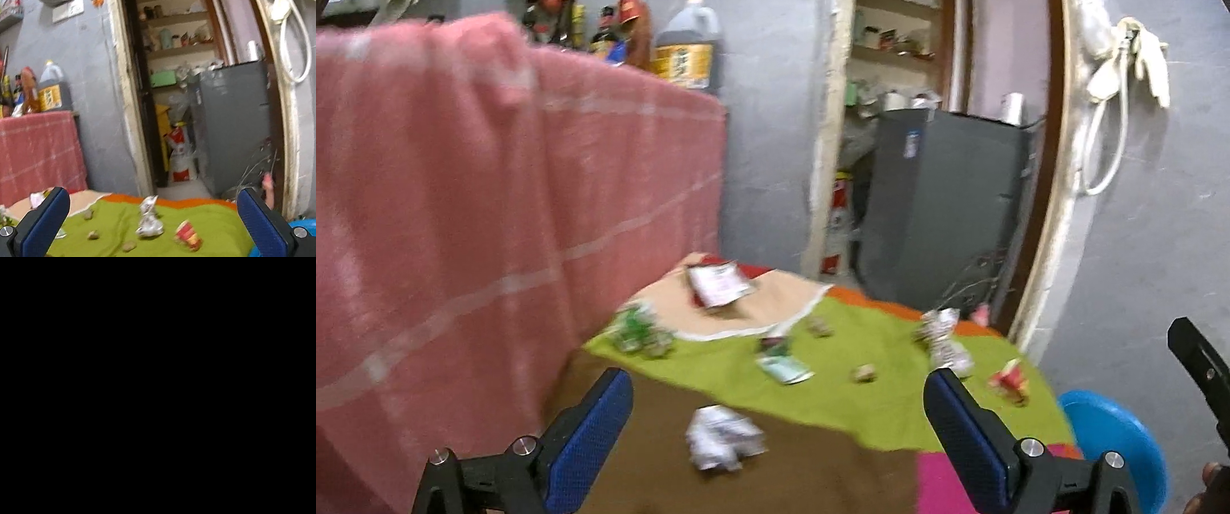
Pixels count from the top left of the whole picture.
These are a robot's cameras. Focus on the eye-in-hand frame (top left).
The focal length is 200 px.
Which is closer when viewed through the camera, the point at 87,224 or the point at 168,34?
the point at 87,224

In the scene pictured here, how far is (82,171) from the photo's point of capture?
29.32 inches

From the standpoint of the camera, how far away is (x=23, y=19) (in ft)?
2.570

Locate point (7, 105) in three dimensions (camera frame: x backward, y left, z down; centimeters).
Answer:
(-70.7, 66.7, -10.4)

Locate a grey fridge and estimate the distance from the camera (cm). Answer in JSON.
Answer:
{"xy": [231, 121], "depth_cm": 113.1}

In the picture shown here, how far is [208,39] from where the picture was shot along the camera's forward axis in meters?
1.949

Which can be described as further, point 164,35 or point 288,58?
point 164,35

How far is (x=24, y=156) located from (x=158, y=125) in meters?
1.266

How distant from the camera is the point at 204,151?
1.298 meters

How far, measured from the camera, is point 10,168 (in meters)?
0.381

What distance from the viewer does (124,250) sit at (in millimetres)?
277

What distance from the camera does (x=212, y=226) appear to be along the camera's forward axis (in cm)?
31.4

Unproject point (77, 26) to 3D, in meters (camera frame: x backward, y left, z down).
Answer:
(-0.770, 0.361, -0.465)

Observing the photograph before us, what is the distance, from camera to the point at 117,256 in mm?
262

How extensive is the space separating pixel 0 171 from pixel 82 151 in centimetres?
48.6

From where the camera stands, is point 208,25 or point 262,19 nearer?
point 262,19

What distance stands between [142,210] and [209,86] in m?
0.917

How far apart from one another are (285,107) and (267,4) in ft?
1.610
